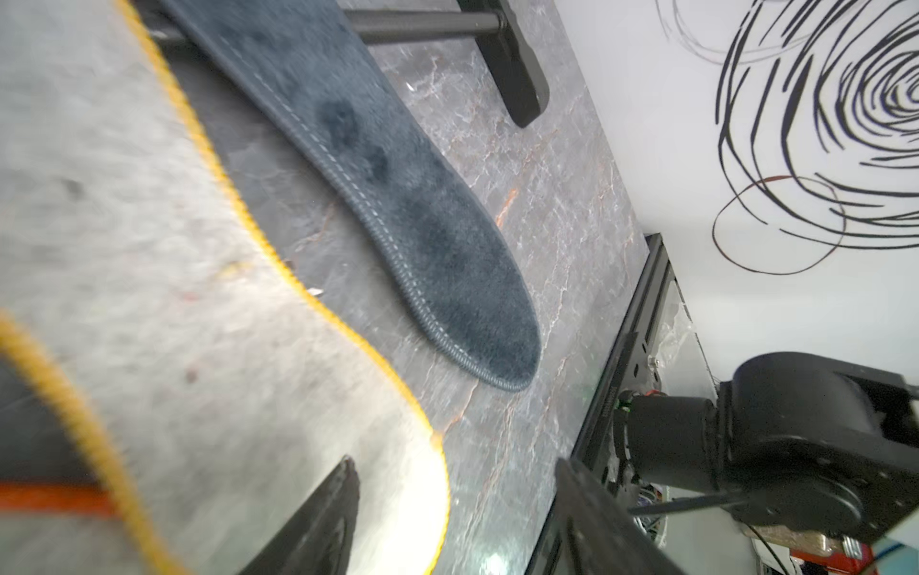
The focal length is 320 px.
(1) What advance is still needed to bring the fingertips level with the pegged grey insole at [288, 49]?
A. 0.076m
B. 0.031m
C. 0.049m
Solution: A. 0.076m
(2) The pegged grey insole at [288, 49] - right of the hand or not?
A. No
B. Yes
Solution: A. No
